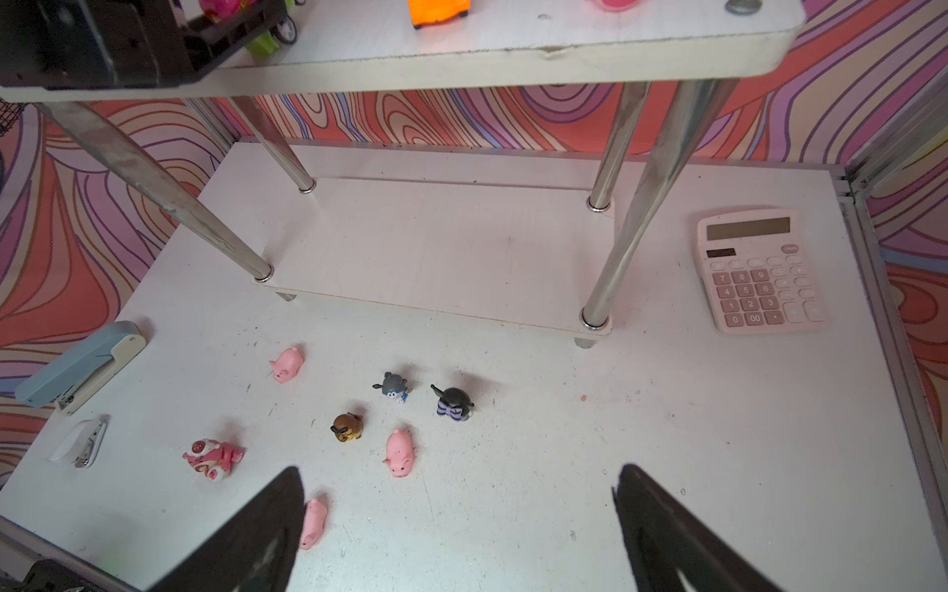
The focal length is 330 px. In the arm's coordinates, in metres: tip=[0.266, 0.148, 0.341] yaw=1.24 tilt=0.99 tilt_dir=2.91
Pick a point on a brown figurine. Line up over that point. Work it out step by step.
Brown figurine: pixel (347, 426)
Spot straight below the gripper: (499, 495)
Error right in the image ≈ -0.181 m
Error up in the image ≈ 0.068 m
Image right, in the arm's axes = (cos(yaw), sin(yaw)) = (cos(1.24), sin(1.24)) = (0.325, 0.946)
Image up, in the arm's axes = (-sin(yaw), cos(yaw)) = (-0.946, 0.325)
Move = error right * image right + error up * image up = -0.181 * (0.325, 0.946) + 0.068 * (-0.946, 0.325) = (-0.123, -0.149) m
New position = tip + move = (0.266, 0.148) + (-0.123, -0.149) = (0.143, -0.001) m
Distance to move = sqrt((-0.123)^2 + (-0.149)^2) = 0.193 m
Lined up already (within 0.02 m)? 0.193 >= 0.02, so no
